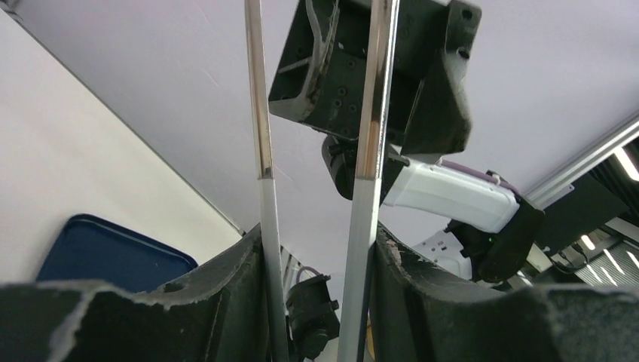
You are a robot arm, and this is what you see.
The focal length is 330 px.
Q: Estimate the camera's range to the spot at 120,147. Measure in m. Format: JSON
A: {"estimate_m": 0.562}
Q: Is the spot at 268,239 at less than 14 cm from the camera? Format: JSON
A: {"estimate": true}
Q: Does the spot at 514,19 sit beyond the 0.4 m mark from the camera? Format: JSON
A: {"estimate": true}
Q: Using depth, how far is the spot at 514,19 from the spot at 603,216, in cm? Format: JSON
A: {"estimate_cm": 54.6}
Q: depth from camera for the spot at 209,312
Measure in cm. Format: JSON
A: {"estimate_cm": 5.6}
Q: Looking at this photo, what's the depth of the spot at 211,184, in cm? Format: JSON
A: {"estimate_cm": 73.8}
